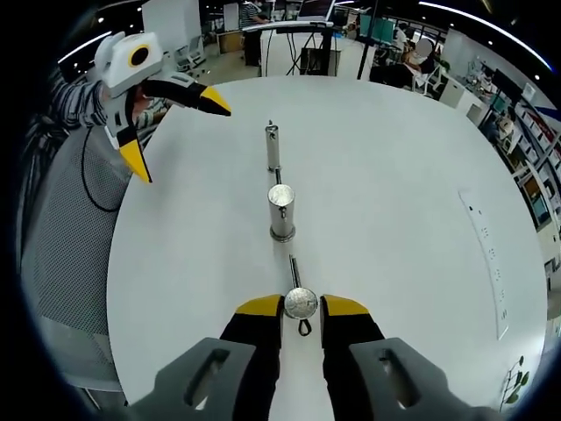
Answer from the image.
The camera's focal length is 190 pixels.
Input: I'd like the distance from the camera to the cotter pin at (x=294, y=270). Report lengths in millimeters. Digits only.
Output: 169
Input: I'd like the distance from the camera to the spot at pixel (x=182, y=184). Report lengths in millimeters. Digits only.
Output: 218
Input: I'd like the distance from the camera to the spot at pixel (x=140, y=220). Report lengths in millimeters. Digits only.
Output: 189
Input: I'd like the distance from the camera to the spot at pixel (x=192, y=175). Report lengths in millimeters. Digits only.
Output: 225
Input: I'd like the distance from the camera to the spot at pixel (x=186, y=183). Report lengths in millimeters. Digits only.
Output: 218
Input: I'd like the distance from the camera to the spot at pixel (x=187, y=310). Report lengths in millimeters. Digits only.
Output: 144
